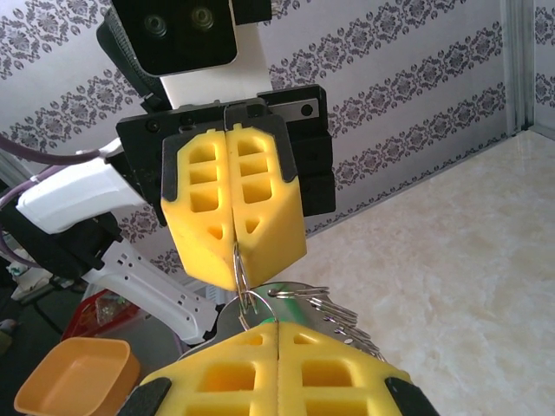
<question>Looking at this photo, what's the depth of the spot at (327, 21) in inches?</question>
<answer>25.0</answer>
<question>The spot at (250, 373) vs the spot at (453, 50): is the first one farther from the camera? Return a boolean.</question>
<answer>False</answer>
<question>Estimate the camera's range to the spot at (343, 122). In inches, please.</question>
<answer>29.6</answer>
